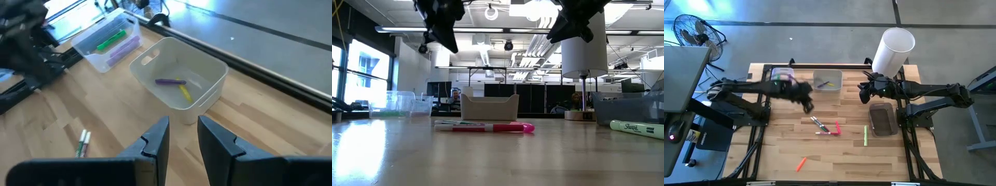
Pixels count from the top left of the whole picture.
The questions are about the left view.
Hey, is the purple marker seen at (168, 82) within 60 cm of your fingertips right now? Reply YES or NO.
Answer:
YES
